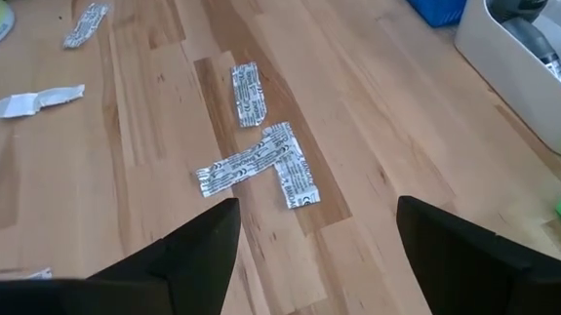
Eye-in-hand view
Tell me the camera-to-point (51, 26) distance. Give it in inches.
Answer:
16.1
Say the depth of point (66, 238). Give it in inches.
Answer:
10.6
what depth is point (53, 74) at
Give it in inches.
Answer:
14.4
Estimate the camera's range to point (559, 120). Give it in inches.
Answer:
10.0
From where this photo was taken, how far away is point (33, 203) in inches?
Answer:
11.4
